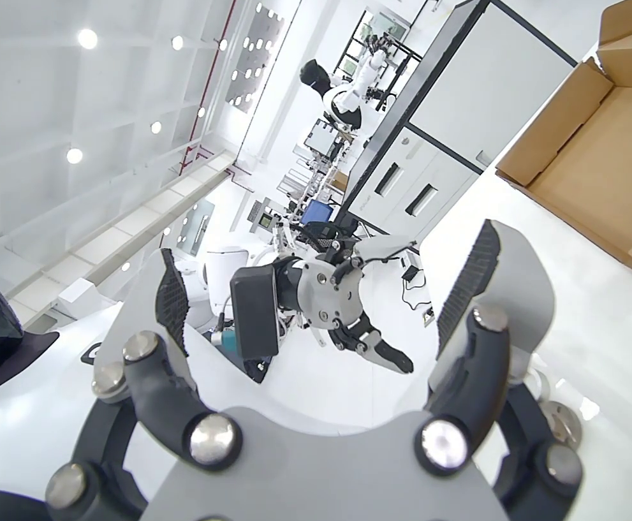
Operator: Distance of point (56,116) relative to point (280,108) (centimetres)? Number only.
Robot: 352.9
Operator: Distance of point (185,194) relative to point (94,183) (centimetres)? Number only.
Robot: 153.8
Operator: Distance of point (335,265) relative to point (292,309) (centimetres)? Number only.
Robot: 7.4
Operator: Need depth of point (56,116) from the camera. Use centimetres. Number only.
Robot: 360.4
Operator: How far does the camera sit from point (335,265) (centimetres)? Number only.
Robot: 30.5
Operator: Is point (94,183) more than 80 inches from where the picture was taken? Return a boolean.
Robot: True
